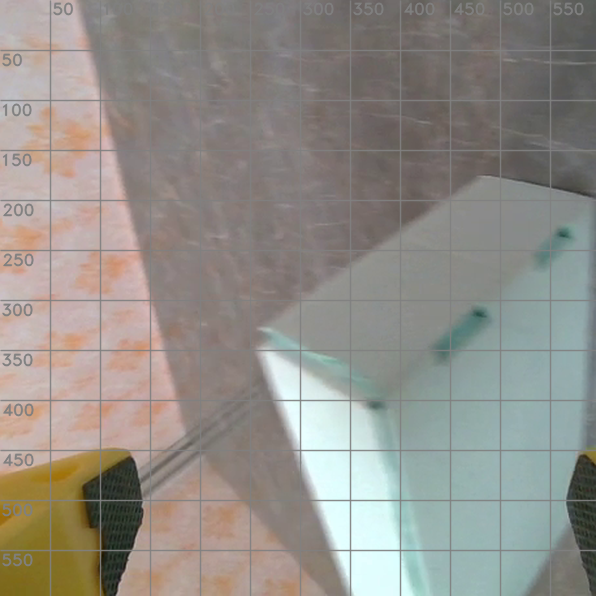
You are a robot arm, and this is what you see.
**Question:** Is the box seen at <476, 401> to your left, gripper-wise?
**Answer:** No

